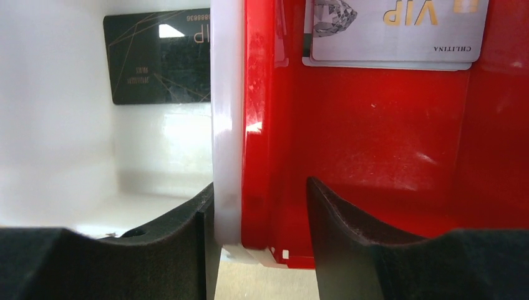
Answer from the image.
Relative to the gripper, the silvery-white card is on the right.
Moving straight along its axis, the tool tip reaches the level of the silvery-white card after 64 millimeters.
